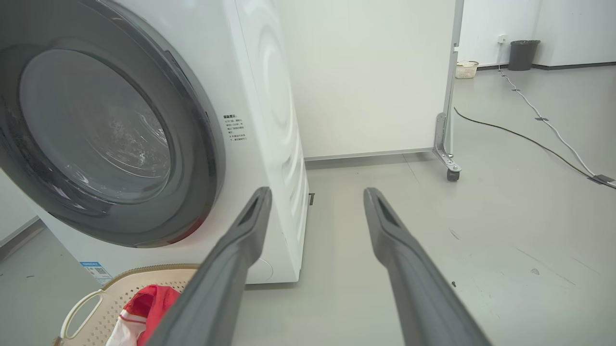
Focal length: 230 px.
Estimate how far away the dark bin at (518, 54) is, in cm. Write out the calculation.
Physical size ~ 20.3 cm
Edges: (510, 53), (533, 56)
Size in the image = sqrt((533 - 510)**2 + (56 - 53)**2) = 23 px
Depth = focal length * physical size / size in the image = 230 * 20.3 / 23 = 203.0 cm
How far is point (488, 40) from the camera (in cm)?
239.8
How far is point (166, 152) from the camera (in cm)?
44.2
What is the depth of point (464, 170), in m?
0.938
